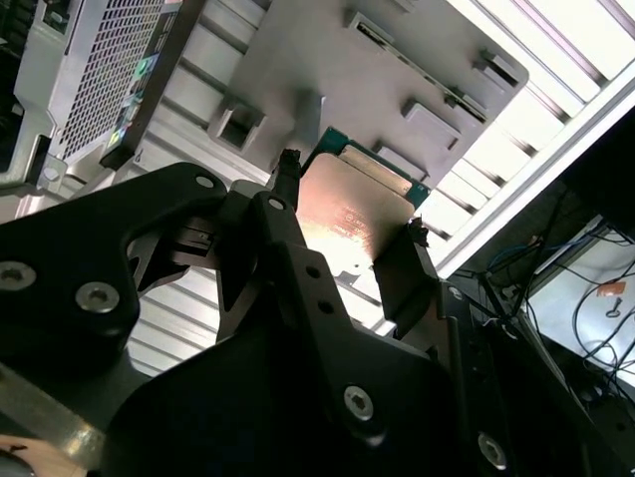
What's the depth of pixel x=135, y=233 in this frame?
Answer: 81 mm
distance from camera to pixel x=630, y=171?
Answer: 1063 mm
How far does the camera sit from pixel x=509, y=216?
Answer: 422 mm
